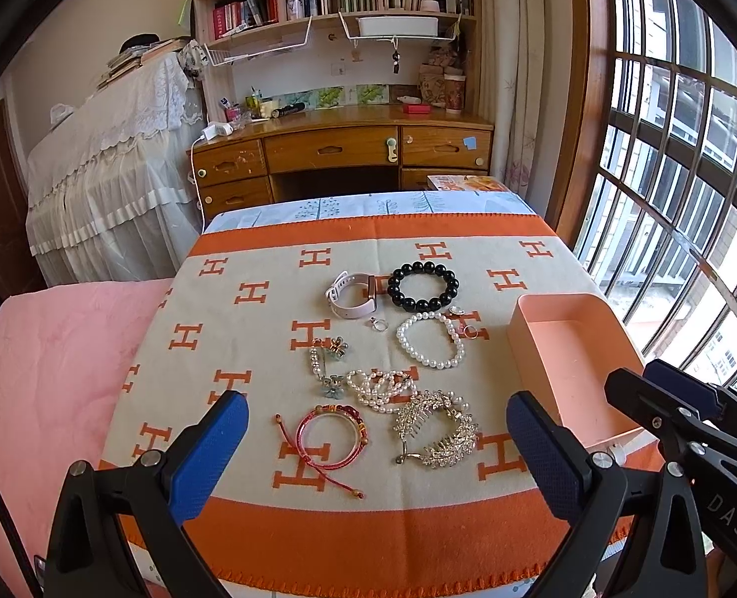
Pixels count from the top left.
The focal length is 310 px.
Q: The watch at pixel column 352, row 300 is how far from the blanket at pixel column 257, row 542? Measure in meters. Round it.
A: 0.29 m
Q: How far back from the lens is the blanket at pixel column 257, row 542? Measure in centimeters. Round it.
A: 18 cm
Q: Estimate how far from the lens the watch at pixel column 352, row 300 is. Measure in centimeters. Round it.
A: 38 cm
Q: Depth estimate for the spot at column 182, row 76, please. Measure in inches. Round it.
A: 34 in
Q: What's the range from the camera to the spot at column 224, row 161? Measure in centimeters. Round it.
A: 101 cm
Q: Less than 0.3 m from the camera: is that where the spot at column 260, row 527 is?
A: yes
